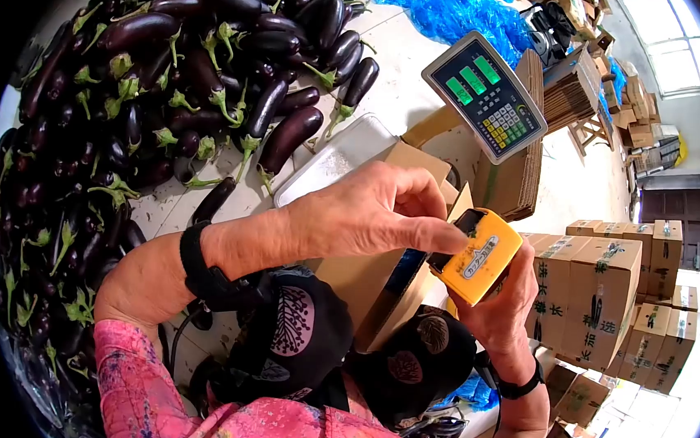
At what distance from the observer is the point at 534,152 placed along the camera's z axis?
0.399 meters

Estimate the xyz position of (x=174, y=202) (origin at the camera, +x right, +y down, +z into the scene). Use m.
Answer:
(-0.458, -0.044, 0.538)

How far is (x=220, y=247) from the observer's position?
15.9 cm

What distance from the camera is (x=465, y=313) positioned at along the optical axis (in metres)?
0.215

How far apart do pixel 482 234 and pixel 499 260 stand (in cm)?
2.3

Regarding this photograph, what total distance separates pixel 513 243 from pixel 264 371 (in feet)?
0.857

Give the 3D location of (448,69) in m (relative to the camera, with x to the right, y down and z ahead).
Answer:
(0.175, -0.275, 0.375)

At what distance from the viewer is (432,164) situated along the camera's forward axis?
0.322 m

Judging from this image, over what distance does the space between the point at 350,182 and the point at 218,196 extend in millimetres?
488

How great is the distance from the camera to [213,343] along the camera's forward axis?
537 millimetres

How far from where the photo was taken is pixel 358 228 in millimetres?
163

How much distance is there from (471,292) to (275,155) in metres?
0.516

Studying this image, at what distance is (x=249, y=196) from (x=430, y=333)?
50.5 cm

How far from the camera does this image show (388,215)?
6.70 inches

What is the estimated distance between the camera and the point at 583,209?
1.137m

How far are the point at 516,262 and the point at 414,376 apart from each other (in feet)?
0.625

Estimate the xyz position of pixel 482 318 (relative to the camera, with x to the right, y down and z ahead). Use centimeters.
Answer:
(12.6, 9.6, 20.5)

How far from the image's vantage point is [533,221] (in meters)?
0.909
